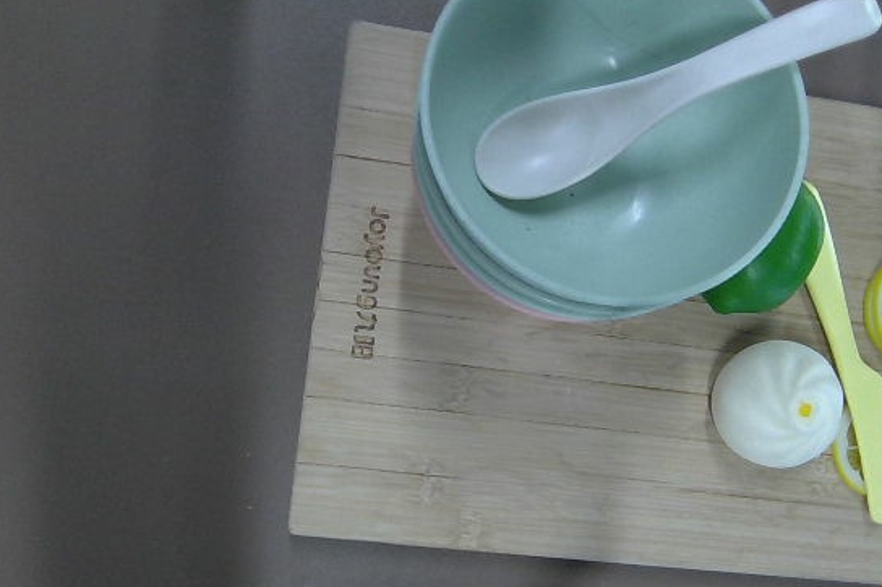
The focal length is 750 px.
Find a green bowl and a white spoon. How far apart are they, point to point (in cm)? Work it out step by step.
Green bowl: pixel (652, 197), depth ≈ 30.8 cm
White spoon: pixel (652, 93), depth ≈ 27.8 cm
Difference across the image ≈ 3.4 cm
Depth difference = 30.8 − 27.8 = 3.0 cm
Straight-line distance = √(difference across the image² + depth difference²) = √(3.4² + 3.0²) = 4.5 cm
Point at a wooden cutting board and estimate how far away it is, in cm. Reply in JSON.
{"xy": [587, 488], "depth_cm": 36.4}
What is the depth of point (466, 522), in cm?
35.7
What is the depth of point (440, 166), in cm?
24.6
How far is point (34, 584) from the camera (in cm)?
34.1
